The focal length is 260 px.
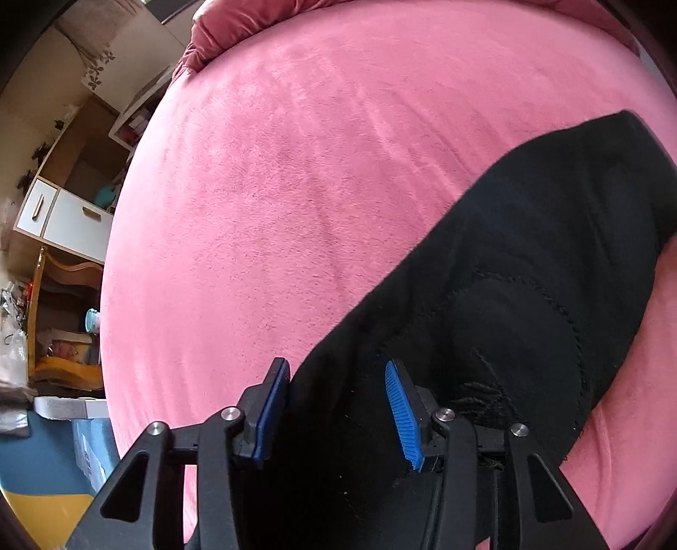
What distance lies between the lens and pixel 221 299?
0.672 ft

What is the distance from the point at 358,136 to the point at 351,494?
270mm

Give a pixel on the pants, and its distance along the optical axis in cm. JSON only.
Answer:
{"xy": [487, 330], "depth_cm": 12.7}

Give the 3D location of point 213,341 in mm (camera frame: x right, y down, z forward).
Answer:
(-104, 41, 199)

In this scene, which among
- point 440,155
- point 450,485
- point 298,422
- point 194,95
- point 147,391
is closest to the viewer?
point 450,485

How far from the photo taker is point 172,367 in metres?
0.21

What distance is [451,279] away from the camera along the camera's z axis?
0.15 m

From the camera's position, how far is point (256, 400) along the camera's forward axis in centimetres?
9.0

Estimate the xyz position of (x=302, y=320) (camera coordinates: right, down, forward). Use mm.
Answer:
(-24, 19, 178)

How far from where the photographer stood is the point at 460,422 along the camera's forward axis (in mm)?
72

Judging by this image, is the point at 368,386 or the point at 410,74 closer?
the point at 368,386

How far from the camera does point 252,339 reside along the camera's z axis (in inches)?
7.38

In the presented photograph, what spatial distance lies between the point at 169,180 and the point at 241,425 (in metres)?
0.36

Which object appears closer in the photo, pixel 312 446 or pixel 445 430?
pixel 445 430

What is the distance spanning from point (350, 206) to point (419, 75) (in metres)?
0.19

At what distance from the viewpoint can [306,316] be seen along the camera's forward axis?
0.18m

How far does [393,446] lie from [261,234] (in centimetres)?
18.1

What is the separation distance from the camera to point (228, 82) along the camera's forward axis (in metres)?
0.32

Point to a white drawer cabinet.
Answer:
(64,212)
